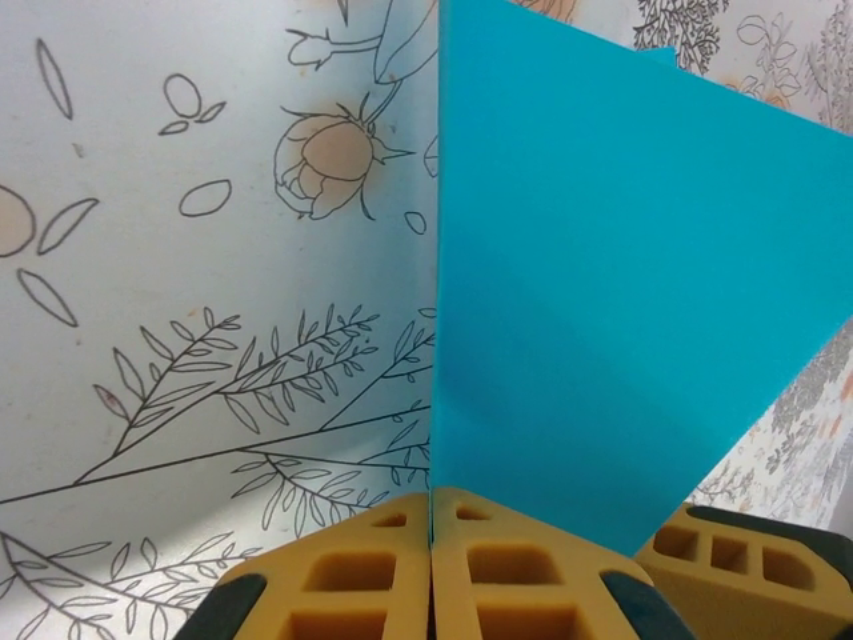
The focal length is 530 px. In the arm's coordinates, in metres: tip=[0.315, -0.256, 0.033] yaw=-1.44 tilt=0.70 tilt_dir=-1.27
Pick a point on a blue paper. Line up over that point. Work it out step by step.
Blue paper: pixel (647, 236)
Where the gripper would land: (360, 459)
Gap right in the picture ≈ 0.043 m
Gap up in the picture ≈ 0.046 m
Picture right, in the arm's axes = (cos(yaw), sin(yaw)) = (cos(-1.44), sin(-1.44)) = (0.130, -0.991)
Picture up, in the arm's axes = (-sin(yaw), cos(yaw)) = (0.991, 0.130)
Move = gap right × picture right + gap up × picture up = 0.043 × (0.130, -0.991) + 0.046 × (0.991, 0.130) = (0.051, -0.037) m
Target = tip + move = (0.315, -0.256) + (0.051, -0.037) = (0.366, -0.293) m
Distance to move = √(0.051² + (-0.037)²) = 0.063 m
Lined up already (within 0.02 m)? 0.063 ≥ 0.02, so no
